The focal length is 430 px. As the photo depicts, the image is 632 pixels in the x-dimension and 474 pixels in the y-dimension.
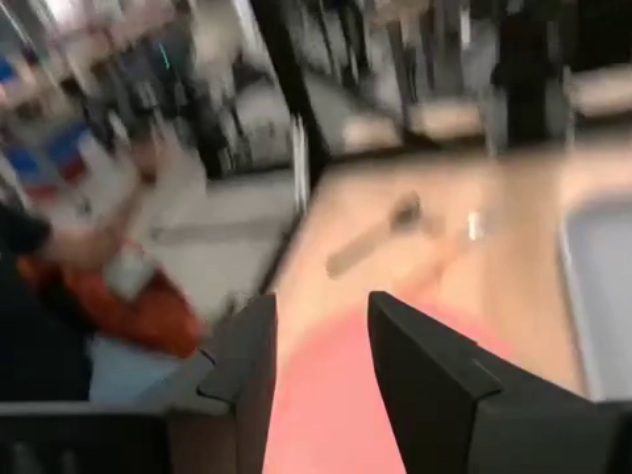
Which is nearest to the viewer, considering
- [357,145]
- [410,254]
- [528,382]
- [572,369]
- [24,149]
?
[528,382]

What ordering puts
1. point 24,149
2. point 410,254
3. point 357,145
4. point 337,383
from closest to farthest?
point 337,383, point 410,254, point 357,145, point 24,149

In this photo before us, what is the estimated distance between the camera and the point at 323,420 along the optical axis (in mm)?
419

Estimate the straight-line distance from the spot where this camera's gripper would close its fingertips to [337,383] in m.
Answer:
0.364

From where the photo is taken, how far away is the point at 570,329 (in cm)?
42.1

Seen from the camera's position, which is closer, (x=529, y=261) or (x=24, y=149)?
(x=529, y=261)

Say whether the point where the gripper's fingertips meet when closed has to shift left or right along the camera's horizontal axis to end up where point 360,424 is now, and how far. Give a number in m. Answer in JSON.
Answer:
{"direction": "right", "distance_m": 0.038}

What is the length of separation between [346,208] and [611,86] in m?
0.464

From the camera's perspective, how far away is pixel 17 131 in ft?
10.312

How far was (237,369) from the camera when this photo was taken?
0.064 meters

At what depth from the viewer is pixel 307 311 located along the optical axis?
0.543m

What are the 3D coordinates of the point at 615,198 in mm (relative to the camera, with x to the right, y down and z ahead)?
(354, -46, 526)

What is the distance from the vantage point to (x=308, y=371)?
469 millimetres

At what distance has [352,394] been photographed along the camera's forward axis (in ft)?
1.421

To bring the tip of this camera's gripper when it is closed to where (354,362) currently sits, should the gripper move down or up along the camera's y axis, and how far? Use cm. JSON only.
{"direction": "down", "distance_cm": 11.6}

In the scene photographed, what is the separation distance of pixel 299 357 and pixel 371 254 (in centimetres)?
18.1

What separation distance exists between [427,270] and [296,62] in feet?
1.363

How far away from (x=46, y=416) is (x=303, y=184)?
736mm

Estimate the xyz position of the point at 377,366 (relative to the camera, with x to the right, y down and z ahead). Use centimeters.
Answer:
(1.4, 3.0, 10.0)

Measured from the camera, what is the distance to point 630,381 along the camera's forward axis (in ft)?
1.204

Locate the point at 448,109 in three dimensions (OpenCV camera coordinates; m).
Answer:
(0.247, -0.238, 0.817)

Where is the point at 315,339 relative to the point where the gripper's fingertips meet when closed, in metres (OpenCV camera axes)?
(-0.005, 0.101, 0.395)

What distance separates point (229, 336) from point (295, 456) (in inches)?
14.64

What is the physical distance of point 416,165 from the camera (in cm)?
73.9

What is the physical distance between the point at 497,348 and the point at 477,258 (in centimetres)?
13.3

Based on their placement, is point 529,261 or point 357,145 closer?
point 529,261

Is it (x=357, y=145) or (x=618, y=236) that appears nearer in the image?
(x=618, y=236)
